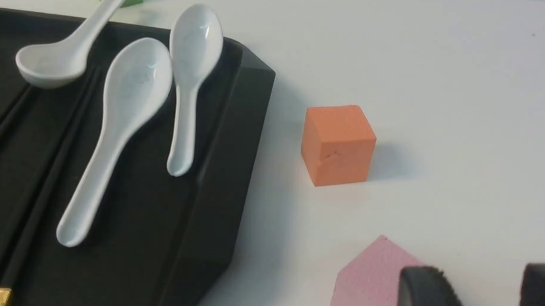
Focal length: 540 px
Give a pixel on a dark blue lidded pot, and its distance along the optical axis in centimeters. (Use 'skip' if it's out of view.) skip
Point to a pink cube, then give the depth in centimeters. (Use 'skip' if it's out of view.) (x=372, y=299), 23.0 centimeters
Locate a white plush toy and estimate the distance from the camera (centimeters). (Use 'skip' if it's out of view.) skip
